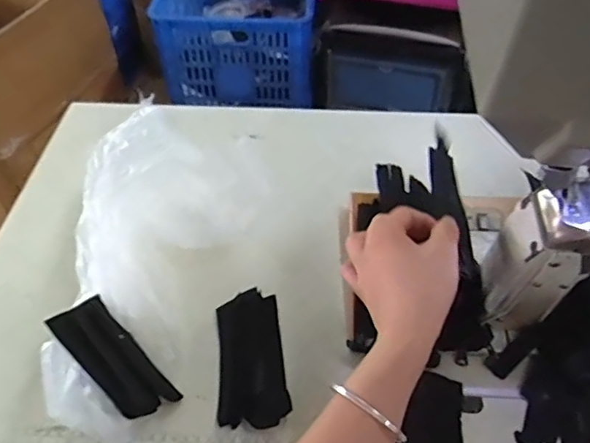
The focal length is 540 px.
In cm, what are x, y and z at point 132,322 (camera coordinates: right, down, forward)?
(-15.4, 9.5, 51.6)

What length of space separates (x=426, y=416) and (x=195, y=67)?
1.208m

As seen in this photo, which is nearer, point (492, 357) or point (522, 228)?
point (522, 228)

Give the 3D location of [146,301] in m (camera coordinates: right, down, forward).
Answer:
(-0.144, 0.078, 0.528)

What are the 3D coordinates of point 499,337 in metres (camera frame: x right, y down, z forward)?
(0.192, 0.108, 0.504)

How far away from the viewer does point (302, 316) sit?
0.538 meters

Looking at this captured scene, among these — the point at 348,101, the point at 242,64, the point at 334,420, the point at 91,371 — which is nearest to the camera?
the point at 334,420

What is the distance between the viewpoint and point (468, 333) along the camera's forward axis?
1.574 feet

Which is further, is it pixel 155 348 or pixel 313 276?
pixel 313 276

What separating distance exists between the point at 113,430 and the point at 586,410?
0.402 meters

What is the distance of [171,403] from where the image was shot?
48.2cm

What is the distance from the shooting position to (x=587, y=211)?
1.247 feet

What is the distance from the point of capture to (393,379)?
360 millimetres

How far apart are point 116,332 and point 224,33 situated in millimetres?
1051

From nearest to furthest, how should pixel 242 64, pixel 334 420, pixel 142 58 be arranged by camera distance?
pixel 334 420 → pixel 242 64 → pixel 142 58

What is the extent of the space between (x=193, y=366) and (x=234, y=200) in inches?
6.89

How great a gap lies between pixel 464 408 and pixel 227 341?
0.221 metres

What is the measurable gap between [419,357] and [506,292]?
0.421 ft

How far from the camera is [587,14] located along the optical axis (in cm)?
21.9

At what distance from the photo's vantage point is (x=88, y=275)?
538 millimetres

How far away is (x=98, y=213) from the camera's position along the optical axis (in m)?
0.541

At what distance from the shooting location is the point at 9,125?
4.286 ft

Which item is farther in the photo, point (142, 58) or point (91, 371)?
point (142, 58)
